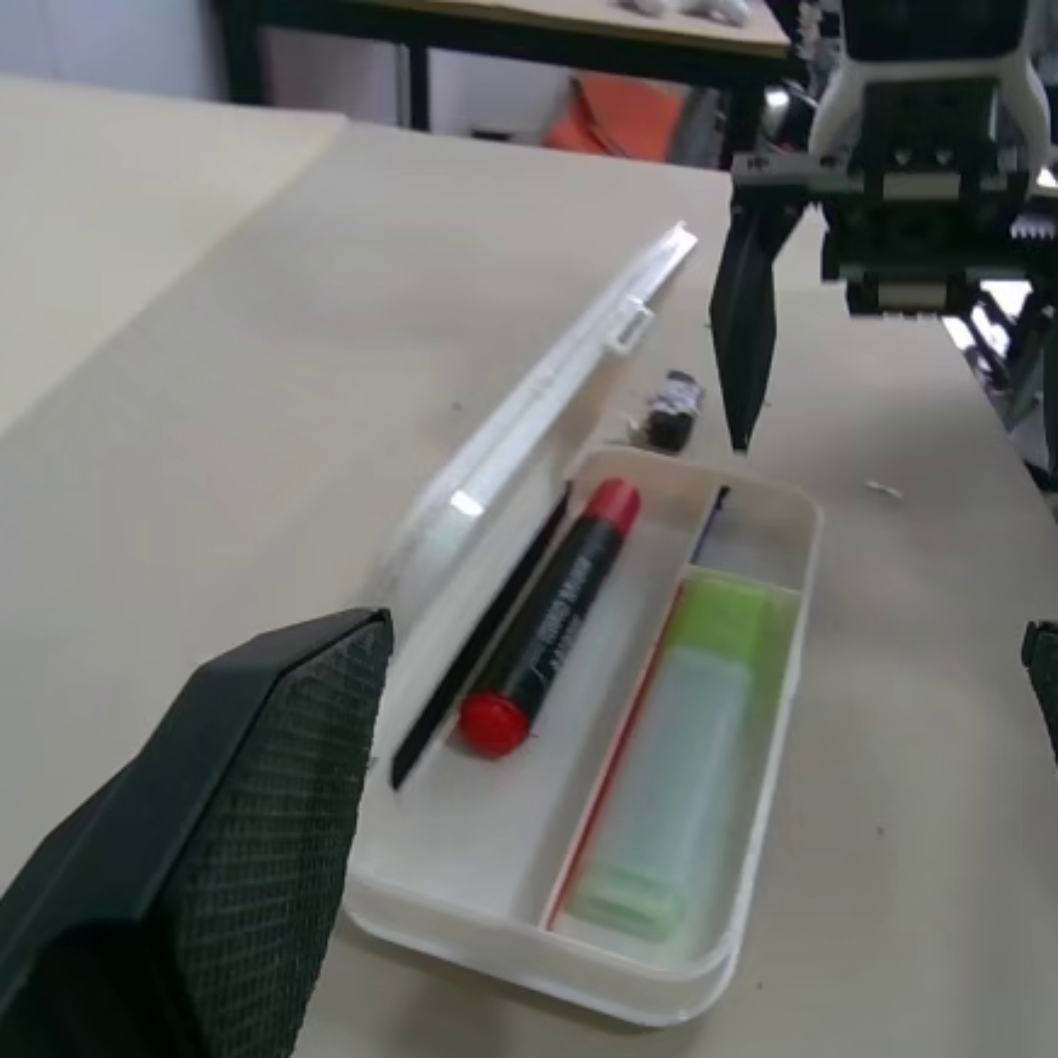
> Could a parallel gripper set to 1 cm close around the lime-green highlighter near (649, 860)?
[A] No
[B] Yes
A
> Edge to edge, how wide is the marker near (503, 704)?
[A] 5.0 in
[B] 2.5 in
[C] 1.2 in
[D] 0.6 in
D
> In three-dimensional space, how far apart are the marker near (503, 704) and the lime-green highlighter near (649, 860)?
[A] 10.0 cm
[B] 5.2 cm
B
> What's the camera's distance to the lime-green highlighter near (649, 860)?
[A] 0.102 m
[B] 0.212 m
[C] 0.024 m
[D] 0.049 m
B
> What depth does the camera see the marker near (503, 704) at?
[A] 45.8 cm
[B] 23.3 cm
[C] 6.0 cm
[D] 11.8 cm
B
